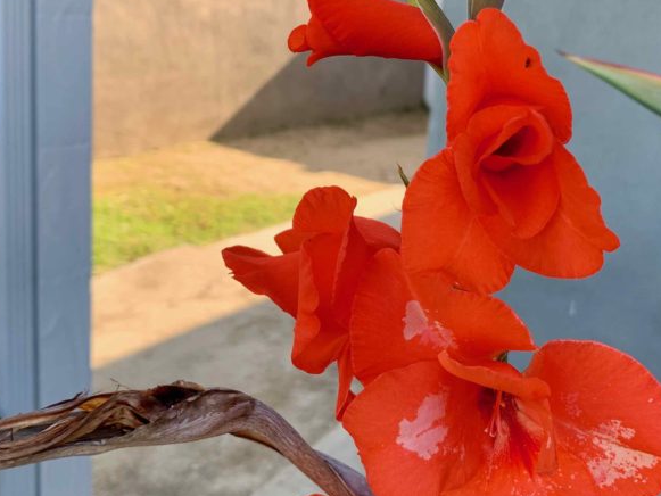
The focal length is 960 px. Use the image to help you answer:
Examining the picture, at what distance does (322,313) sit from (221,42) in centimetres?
642

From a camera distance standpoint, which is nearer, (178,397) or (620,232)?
(178,397)

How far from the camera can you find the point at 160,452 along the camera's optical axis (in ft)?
8.93

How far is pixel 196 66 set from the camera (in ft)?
21.0

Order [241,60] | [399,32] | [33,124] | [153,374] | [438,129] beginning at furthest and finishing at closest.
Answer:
[241,60] > [153,374] > [438,129] > [33,124] > [399,32]

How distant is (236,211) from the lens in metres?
5.13

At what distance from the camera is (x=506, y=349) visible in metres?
0.34

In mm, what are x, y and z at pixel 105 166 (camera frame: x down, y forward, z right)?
(-487, 5810, -1339)

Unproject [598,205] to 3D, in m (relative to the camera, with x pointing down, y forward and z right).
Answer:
(-0.01, 0.31, 0.09)

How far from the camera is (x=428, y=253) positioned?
0.31 meters

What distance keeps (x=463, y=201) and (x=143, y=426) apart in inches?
5.3

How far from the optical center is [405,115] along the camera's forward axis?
28.5 feet

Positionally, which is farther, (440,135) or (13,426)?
(440,135)

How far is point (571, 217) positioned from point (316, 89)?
752 cm

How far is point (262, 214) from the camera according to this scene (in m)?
5.09

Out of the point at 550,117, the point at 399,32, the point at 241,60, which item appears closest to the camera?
the point at 550,117

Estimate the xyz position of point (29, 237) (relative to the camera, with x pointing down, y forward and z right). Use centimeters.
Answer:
(-1, 119, -37)

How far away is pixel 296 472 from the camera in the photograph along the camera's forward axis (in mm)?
2508

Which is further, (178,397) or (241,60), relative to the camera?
(241,60)

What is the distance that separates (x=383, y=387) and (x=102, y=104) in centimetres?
565

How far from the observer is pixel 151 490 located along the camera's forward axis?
8.32 ft

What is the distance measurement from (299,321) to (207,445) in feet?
8.20

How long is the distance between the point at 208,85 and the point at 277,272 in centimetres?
630
